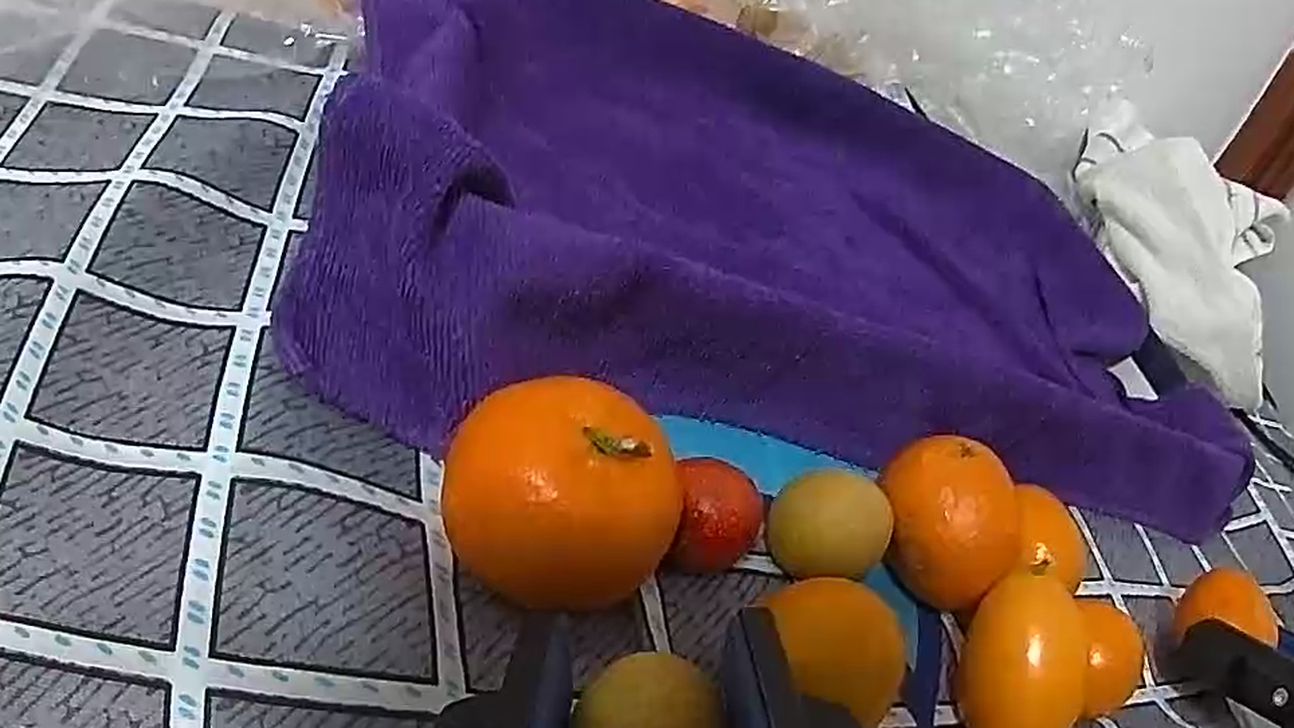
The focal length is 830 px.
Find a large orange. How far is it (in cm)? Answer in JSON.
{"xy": [559, 474], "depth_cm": 12.9}
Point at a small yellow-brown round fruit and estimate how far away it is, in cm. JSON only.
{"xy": [647, 723], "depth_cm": 10.4}
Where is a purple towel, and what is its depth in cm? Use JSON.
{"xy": [565, 171], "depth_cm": 24.7}
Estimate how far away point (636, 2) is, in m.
0.312
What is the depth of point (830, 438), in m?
0.205
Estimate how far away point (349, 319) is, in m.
0.150
